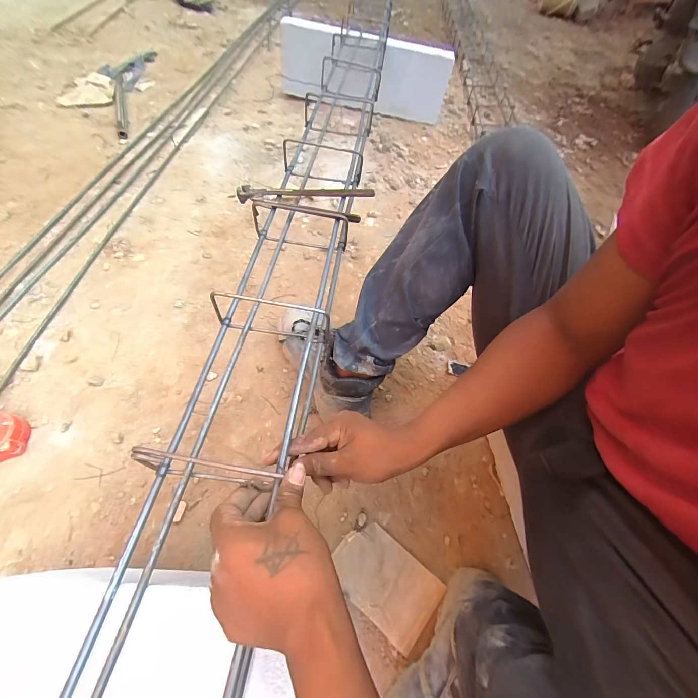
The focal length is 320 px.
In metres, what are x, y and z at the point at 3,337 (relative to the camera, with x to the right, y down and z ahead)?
(-0.666, -0.023, 0.613)

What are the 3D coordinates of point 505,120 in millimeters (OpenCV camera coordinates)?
(653, -951, 1325)

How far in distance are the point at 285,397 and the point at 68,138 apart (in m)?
1.194

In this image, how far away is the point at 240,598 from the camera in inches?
7.96

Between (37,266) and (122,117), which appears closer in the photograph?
(37,266)

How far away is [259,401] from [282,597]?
0.422 metres

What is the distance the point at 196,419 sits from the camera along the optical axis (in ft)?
1.850

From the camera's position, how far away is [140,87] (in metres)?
1.266

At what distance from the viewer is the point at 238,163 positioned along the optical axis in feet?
3.278

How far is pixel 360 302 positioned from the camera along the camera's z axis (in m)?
0.472

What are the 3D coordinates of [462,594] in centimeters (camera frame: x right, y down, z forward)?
(15.0, 32.5, 42.1)

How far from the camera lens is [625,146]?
4.071ft

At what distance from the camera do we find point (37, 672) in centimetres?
25.0

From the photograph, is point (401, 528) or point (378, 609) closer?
point (378, 609)

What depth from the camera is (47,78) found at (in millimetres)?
1241

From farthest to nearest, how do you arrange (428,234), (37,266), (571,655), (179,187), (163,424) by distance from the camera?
1. (179,187)
2. (37,266)
3. (163,424)
4. (428,234)
5. (571,655)

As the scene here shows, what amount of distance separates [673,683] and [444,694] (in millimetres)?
309

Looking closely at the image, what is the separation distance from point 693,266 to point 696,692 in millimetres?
258

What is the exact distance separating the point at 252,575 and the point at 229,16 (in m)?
2.670

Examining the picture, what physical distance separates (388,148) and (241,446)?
1.099 meters

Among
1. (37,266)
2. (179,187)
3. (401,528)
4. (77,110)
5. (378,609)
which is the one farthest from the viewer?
(77,110)

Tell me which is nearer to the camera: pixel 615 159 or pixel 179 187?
pixel 179 187

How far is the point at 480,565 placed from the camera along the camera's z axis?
49.1 cm
